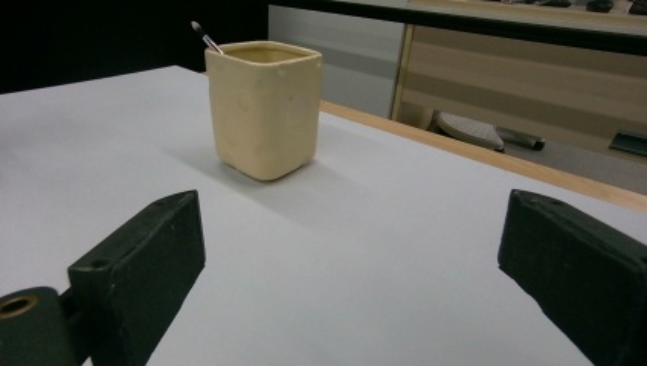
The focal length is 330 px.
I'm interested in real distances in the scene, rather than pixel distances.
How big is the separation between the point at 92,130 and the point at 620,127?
4.709 ft

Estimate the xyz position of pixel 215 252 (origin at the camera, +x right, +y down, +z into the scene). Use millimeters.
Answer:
(-74, 48, 230)

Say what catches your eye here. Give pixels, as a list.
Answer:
- pen (205, 35)

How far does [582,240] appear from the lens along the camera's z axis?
6.2 centimetres

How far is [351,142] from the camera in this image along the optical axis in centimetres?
39.7

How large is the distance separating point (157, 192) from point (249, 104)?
113 millimetres

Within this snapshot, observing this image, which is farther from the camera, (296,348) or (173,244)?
(296,348)

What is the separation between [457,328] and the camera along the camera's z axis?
0.19 metres

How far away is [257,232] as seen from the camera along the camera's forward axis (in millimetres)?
250

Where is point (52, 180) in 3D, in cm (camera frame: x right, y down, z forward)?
(-23.8, -0.2, 29.0)

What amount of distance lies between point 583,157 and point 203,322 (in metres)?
2.20

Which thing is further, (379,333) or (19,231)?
(19,231)

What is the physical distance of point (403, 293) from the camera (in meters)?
0.21

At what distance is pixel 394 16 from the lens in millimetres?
1050

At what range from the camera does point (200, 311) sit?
18.8cm

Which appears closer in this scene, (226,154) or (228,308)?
(228,308)

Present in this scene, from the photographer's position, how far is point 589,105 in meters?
1.11

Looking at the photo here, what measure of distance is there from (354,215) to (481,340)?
0.415ft
